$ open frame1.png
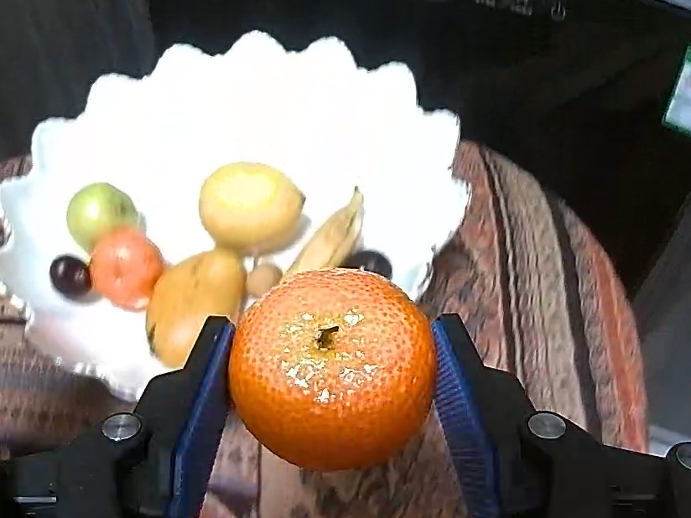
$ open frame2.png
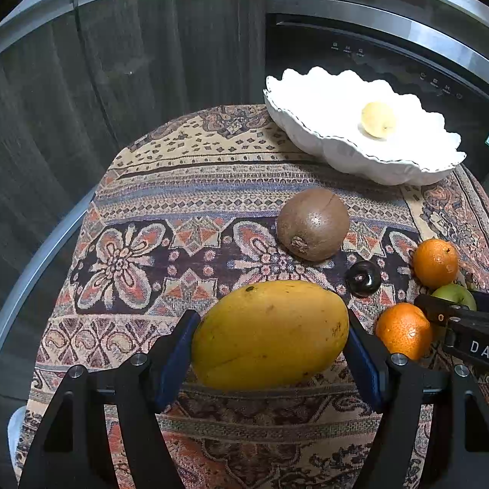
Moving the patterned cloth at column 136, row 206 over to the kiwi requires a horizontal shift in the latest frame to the right.
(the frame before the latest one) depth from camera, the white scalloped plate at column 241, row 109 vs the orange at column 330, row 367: farther
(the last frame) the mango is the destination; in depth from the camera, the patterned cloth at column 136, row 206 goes closer
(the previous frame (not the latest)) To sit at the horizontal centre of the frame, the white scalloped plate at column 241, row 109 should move right.
